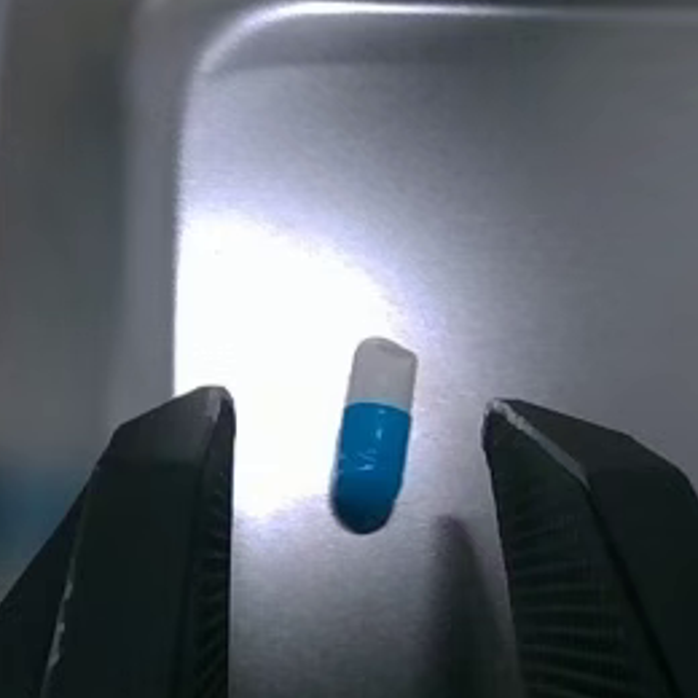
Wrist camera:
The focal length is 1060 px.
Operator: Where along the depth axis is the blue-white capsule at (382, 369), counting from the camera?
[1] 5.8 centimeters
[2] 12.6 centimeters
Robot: 2
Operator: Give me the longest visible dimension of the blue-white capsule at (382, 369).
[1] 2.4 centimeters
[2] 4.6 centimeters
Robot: 1
